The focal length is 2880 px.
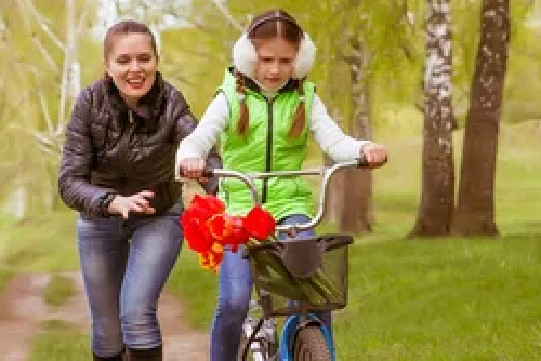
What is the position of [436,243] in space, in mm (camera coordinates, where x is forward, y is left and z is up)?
(44631, -2555, -970)

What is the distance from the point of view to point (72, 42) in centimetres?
7592

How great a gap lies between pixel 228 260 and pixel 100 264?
1602mm

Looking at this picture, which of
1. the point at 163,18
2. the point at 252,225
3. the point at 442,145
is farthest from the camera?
the point at 163,18

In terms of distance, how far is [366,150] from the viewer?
481 inches

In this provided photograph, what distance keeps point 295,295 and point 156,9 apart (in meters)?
59.4

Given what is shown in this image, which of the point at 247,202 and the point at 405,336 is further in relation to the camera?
the point at 405,336

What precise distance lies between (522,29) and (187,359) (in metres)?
44.5

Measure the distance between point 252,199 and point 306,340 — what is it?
106 centimetres

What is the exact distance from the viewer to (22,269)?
7614 cm

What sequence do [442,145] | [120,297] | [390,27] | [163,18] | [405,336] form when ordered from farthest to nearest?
[163,18] → [442,145] → [390,27] → [405,336] → [120,297]

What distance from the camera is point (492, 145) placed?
46125 millimetres

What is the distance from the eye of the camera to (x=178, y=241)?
14.8 meters

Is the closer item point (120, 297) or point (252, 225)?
point (252, 225)

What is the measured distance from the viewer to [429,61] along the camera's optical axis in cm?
4963

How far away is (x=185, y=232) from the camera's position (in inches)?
505

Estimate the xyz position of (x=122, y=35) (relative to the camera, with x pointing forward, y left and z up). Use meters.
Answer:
(14.42, 0.74, 0.73)

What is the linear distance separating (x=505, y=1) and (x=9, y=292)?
628 inches

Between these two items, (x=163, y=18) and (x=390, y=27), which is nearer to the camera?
(x=390, y=27)

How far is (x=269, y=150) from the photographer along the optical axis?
13.2 m

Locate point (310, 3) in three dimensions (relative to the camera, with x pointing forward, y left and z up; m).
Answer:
(38.80, -0.54, 2.39)

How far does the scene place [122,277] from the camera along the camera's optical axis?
15.3 m

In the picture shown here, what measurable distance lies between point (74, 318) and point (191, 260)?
19793 mm
